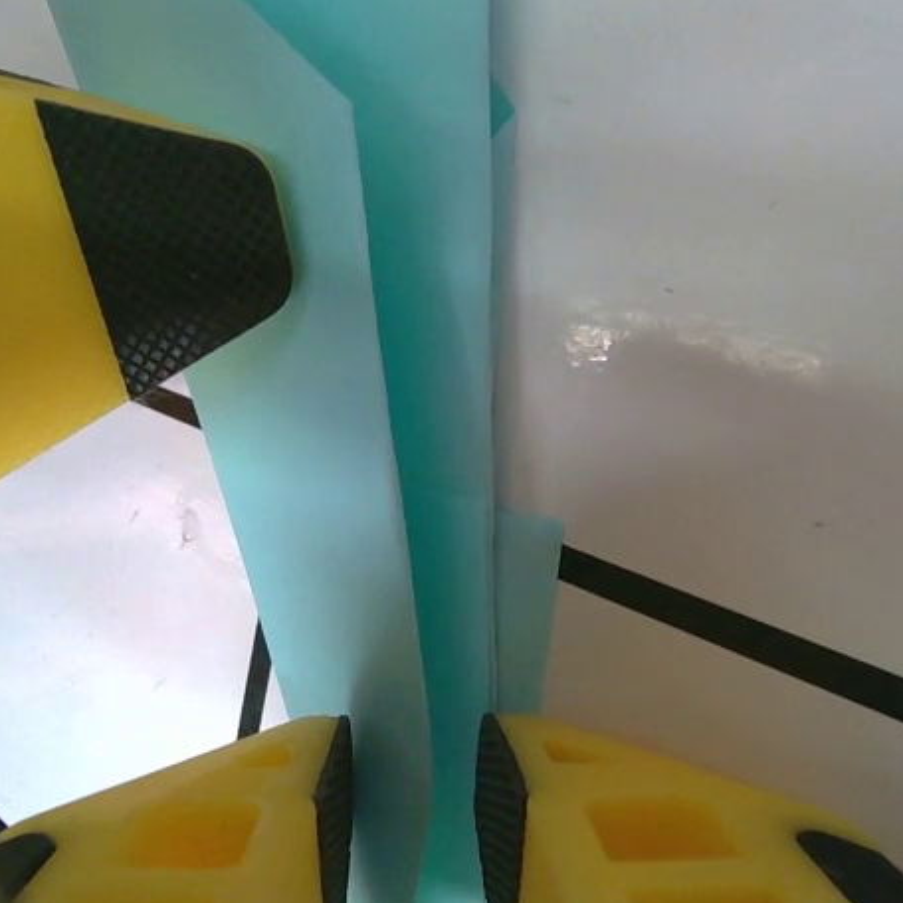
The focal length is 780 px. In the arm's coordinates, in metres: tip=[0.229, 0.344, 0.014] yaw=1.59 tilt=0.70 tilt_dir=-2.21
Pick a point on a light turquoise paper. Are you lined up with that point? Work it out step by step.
Light turquoise paper: at (292, 401)
Going straight down, the gripper lands at: (420, 752)
Error right in the image ~ -0.015 m
Error up in the image ~ 0.042 m
Image right, in the arm's axes = (cos(yaw), sin(yaw)) = (cos(1.59), sin(1.59)) = (-0.019, 1.000)
Image up, in the arm's axes = (-sin(yaw), cos(yaw)) = (-1.000, -0.019)
Move = error right * image right + error up * image up = -0.015 * (-0.019, 1.000) + 0.042 * (-1.000, -0.019) = (-0.042, -0.016) m
Goal = tip + move = (0.229, 0.344) + (-0.042, -0.016) = (0.187, 0.328) m
Length of the move = sqrt((-0.042)**2 + (-0.016)**2) = 0.045 m
Lined up (within 0.02 m)? 0.045 >= 0.02, so no
